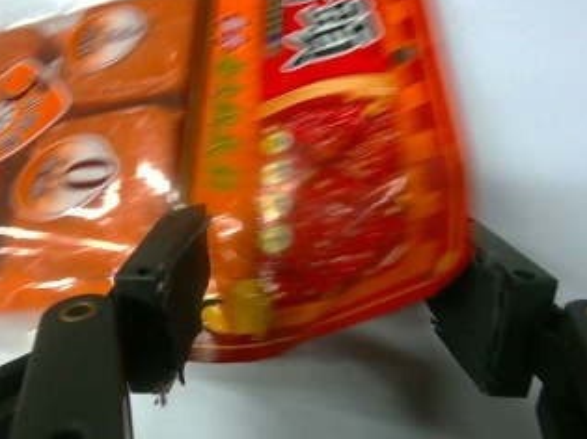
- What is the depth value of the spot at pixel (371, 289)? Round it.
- about 4 in
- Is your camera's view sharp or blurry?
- The view is rather blurry, with the packaging's print smeared as if by motion.
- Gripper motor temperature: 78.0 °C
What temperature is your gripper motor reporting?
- My gripper motor is reporting 78.0 °C.
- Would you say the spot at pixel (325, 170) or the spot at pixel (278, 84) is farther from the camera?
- the spot at pixel (278, 84)
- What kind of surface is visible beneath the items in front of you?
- The items are over a plain, whitish surface.
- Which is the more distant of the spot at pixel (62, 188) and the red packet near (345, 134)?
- the spot at pixel (62, 188)
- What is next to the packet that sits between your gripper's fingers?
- A shiny clear-wrapped pack with orange contents and oval labels is next to it, on the left.
